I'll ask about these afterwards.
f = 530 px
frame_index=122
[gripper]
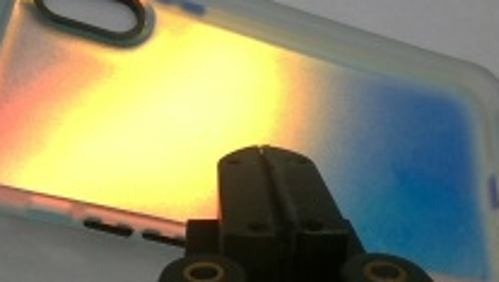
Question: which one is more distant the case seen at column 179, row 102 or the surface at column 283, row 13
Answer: The surface at column 283, row 13.

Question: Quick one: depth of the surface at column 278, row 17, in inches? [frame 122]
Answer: I'd estimate 6.6 inches.

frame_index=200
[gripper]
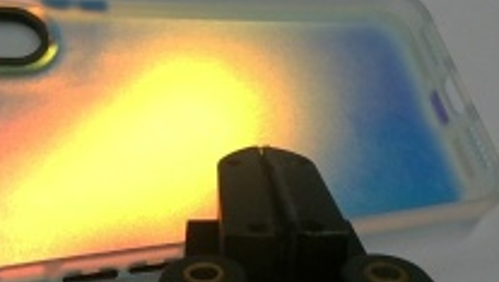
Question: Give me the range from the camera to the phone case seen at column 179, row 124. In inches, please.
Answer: Close to 5.1 inches.

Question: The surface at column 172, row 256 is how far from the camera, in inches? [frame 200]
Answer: 4.5 inches.

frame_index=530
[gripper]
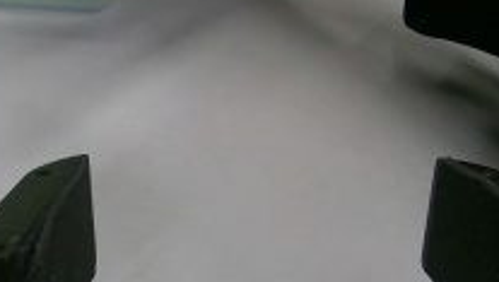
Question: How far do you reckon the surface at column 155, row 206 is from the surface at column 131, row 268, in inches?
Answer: Close to 1.0 inches.

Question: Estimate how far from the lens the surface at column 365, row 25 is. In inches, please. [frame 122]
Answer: Close to 7.0 inches.

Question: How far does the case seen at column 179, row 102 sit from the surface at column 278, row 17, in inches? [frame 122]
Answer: I'd say 1.8 inches.

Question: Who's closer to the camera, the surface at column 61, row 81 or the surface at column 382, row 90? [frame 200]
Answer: The surface at column 61, row 81 is in front.

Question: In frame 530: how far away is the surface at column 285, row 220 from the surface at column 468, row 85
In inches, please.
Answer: They're about 7.3 inches apart.

